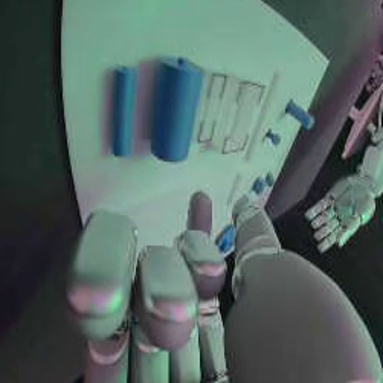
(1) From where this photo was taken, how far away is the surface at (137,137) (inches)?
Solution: About 6.8 inches.
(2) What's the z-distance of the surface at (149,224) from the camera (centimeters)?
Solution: About 22.6 centimeters.
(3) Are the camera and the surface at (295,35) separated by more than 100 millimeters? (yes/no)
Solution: Yes.
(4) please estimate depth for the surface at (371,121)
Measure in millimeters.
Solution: About 1317 millimeters.
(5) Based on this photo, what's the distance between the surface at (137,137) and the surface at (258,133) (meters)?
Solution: About 0.178 meters.
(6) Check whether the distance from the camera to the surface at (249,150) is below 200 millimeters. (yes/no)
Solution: No.
